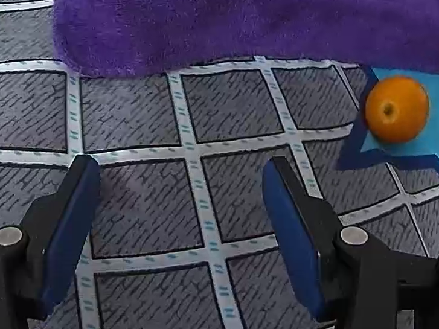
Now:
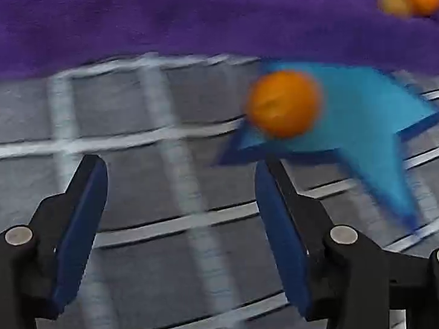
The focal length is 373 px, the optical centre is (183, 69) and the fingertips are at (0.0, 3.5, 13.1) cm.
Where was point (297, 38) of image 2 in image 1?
[397, 46]
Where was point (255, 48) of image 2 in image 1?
[354, 54]
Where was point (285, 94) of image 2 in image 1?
[398, 99]
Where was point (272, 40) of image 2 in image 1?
[370, 47]
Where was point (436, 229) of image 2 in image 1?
out of view
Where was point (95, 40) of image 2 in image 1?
[208, 39]
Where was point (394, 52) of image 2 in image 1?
out of view
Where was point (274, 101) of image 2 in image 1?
[388, 106]
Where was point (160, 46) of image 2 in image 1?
[270, 49]
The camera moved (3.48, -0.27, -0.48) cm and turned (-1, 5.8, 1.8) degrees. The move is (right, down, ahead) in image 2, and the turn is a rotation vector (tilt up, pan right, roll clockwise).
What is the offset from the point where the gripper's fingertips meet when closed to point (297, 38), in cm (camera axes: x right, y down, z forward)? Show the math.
Same point in image 1: (397, 46)
Lens distortion: too large to triangulate
Depth ~ 18.6 cm
Right of the camera ~ 5.9 cm
Down from the camera ~ -1.6 cm
Offset = (right, down, depth) - fingertips = (5.9, -1.6, 18.6) - (0.0, 3.5, 13.1) = (5.9, -5.1, 5.5) cm
If I closed now, would that point be between the fingertips? no
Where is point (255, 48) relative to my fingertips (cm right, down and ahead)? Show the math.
Same point in image 1: (354, 54)
Lens distortion: too large to triangulate
Depth ~ 18.7 cm
Right of the camera = (x - centre x) * depth / focal length = (255 - 183) * 18.7 / 373 = 3.6 cm
Down from the camera = (y - centre y) * depth / focal length = (48 - 69) * 18.7 / 373 = -1.1 cm
Offset = (right, down, depth) - fingertips = (3.6, -1.1, 18.7) - (0.0, 3.5, 13.1) = (3.6, -4.6, 5.6) cm
If I closed now, would that point be between the fingertips? no
